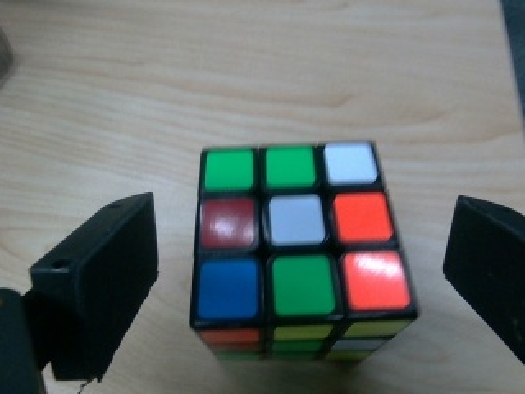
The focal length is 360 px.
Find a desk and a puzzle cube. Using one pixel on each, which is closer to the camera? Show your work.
Desk: pixel (263, 74), depth ≈ 21.9 cm
Puzzle cube: pixel (301, 250), depth ≈ 9.5 cm
Depths: 9.5 < 21.9
Closer: puzzle cube
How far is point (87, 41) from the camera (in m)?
0.242
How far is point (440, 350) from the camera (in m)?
0.132
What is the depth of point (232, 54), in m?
0.230
